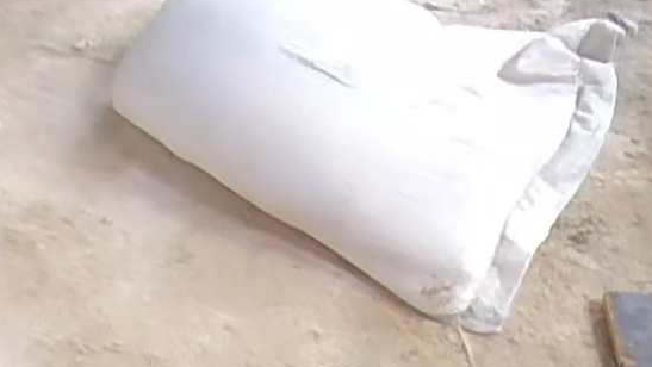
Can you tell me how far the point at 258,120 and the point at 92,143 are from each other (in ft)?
1.000

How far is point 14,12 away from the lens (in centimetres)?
145.5

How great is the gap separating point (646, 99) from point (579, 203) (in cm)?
32.2

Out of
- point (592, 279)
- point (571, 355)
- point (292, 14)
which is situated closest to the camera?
point (571, 355)

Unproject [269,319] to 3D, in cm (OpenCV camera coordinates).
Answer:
(-5.8, 14.5, 87.2)

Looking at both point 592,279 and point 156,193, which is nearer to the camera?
point 592,279

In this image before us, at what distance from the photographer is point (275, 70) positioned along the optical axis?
3.221ft

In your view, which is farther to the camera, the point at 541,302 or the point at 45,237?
the point at 45,237

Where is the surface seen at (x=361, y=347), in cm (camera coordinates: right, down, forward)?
(3.7, 16.7, 83.2)

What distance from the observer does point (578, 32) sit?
109.9 cm

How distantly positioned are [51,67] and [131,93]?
0.302 metres

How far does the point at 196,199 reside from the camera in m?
1.024

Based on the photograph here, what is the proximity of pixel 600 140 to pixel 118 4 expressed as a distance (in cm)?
92.4

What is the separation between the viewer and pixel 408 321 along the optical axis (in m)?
0.861

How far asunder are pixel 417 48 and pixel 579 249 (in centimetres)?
32.5

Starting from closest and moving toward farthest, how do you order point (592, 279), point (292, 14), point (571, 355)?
point (571, 355)
point (592, 279)
point (292, 14)

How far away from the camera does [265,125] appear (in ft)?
3.202

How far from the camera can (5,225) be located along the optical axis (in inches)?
39.95

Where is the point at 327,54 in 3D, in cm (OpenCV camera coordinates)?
(0.3, -15.1, 98.0)

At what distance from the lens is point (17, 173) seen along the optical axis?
1.107m

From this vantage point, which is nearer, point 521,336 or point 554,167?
point 521,336

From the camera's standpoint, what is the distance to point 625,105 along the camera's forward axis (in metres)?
1.223

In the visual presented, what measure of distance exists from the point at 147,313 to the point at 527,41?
0.619 metres
